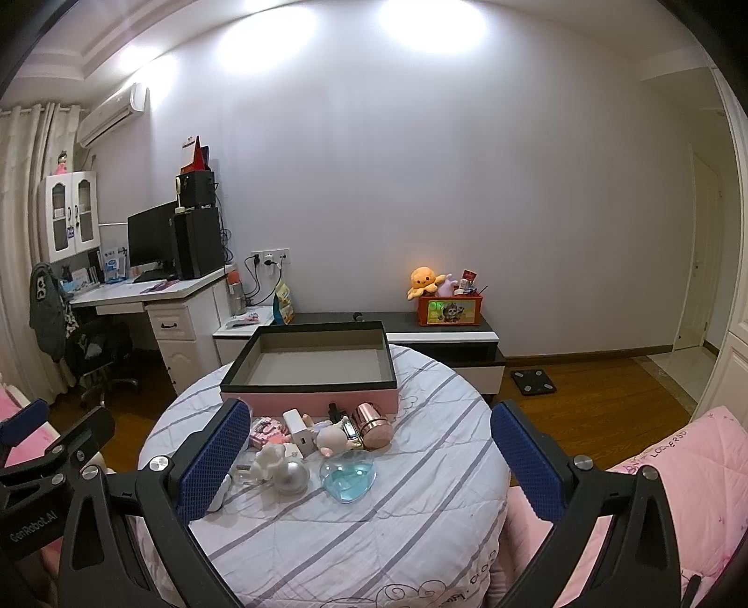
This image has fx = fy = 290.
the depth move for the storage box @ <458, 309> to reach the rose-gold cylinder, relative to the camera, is closer
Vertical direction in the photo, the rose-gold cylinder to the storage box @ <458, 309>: up.
